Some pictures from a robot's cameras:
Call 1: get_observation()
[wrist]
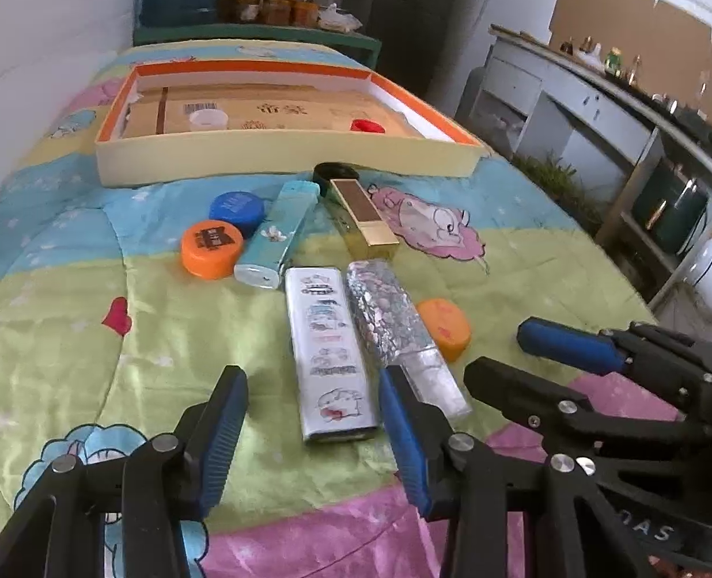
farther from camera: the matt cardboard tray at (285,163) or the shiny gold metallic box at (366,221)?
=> The matt cardboard tray
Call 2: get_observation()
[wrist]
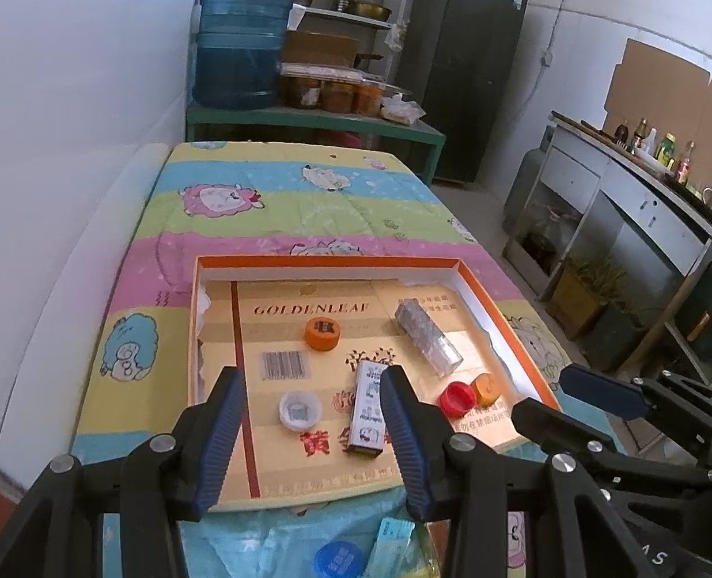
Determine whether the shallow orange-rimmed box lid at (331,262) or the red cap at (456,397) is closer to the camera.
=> The red cap
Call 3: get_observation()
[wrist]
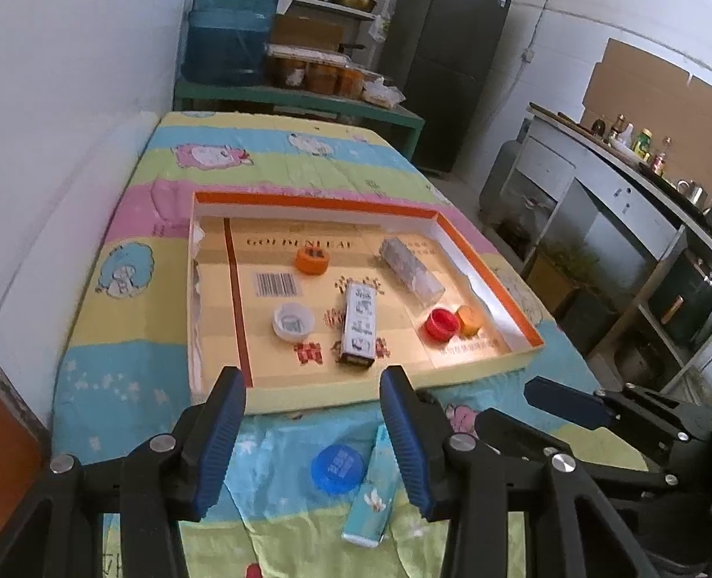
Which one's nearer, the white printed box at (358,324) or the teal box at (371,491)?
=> The teal box
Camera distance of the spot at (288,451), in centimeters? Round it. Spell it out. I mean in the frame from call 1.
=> Eleven centimetres
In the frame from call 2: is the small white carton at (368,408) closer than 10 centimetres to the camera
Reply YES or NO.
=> NO
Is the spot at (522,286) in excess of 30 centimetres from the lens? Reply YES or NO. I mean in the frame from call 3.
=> YES
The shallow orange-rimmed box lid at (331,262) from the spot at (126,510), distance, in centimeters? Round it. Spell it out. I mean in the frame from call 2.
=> Thirty-two centimetres
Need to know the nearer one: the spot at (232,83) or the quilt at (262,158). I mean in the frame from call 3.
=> The quilt at (262,158)
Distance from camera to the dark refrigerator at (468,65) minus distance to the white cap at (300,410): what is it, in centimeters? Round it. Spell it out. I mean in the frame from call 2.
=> One hundred forty-nine centimetres
